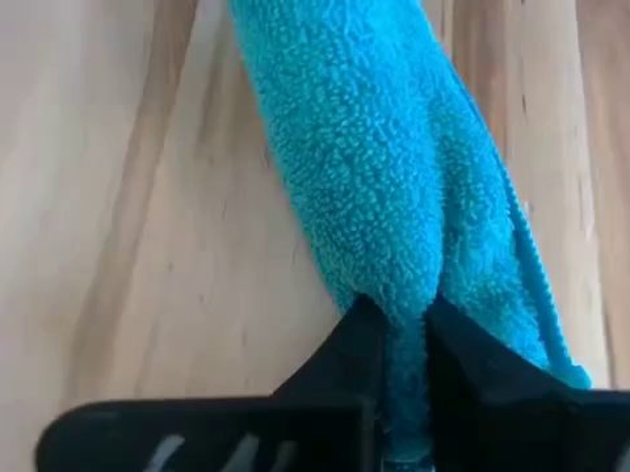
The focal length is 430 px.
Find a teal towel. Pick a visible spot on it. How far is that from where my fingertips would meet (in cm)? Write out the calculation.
Where the fingertips would meet: at (395, 310), depth ≈ 10.9 cm
Teal towel: at (398, 182), depth ≈ 10.0 cm
Ahead = object depth − fingertip depth = 10.0 − 10.9 = -0.9 cm
Right of the fingertips ≈ 0.0 cm
Down from the fingertips ≈ -3.1 cm
Total distance = √(ahead² + right² + down²) = √((-0.9)² + 0.0² + (-3.1)²) = 3.2 cm
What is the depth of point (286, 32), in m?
0.101
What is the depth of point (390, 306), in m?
0.094
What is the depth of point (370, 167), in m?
0.100
